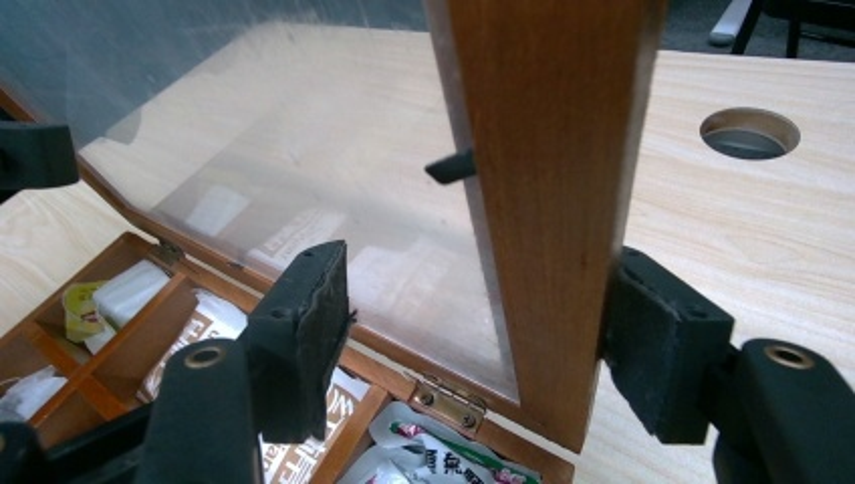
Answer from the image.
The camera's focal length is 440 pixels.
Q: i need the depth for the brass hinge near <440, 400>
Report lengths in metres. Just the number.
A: 0.147
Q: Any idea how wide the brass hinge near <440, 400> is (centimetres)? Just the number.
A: 1.2
